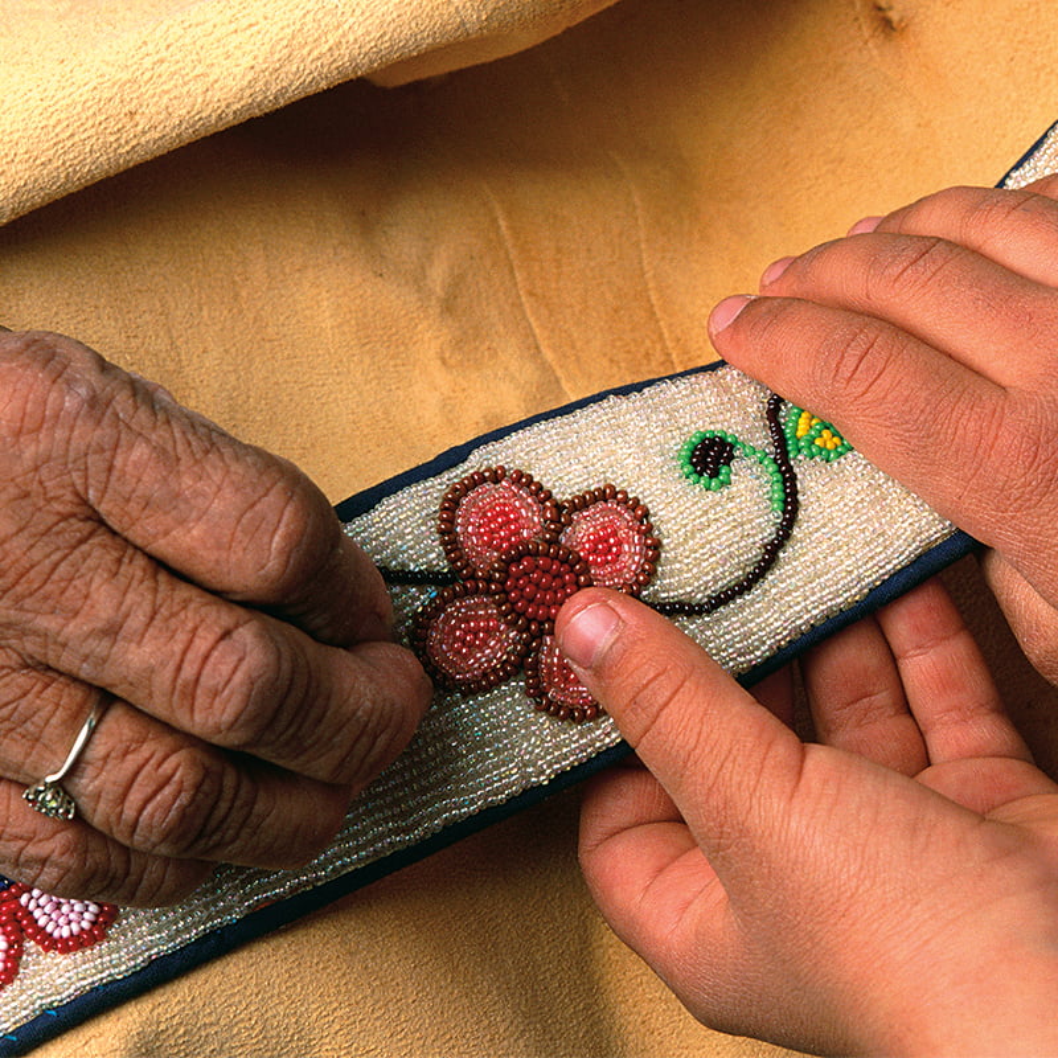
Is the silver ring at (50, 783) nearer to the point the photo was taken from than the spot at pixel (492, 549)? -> yep
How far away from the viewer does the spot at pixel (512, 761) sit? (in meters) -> 0.302m
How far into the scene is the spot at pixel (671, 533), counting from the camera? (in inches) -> 12.3in
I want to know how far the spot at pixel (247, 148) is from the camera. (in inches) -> 13.6in
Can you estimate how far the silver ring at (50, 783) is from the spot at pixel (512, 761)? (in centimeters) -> 8.8cm
